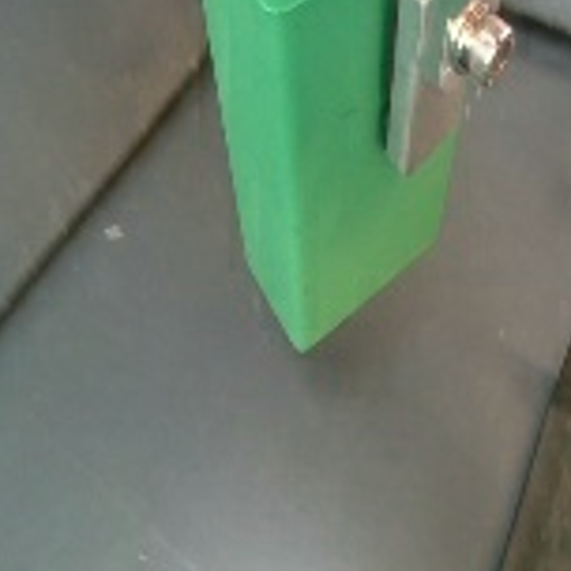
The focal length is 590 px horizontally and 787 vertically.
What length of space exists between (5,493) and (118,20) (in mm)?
162

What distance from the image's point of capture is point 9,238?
10.19 inches

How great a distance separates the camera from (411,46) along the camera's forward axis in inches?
4.82

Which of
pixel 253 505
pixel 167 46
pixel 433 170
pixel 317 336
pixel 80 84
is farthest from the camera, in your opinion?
pixel 167 46

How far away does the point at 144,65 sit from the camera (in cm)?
29.1

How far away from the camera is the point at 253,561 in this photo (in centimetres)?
21.2

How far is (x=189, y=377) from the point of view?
243 millimetres

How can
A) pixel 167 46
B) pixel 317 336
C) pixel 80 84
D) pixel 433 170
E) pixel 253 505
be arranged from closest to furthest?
pixel 433 170 → pixel 317 336 → pixel 253 505 → pixel 80 84 → pixel 167 46

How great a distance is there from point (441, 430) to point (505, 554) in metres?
0.04

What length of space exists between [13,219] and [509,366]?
0.21 m

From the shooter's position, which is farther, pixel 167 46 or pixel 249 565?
pixel 167 46

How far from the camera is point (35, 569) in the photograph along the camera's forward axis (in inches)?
8.72

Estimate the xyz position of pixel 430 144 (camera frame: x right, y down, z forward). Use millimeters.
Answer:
(38, -28, 150)

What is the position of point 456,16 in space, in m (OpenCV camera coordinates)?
(0.035, -0.041, 0.115)

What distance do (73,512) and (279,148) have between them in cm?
14.6

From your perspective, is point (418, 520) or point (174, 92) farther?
point (174, 92)

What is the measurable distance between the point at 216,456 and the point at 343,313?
6.7 centimetres

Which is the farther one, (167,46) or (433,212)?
(167,46)

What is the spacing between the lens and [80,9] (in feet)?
0.89

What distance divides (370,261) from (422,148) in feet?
0.15

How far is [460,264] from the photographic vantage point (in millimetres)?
247

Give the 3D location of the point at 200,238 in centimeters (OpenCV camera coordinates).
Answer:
(-3.7, -1.6, 27.0)

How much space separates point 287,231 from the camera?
15.8 cm
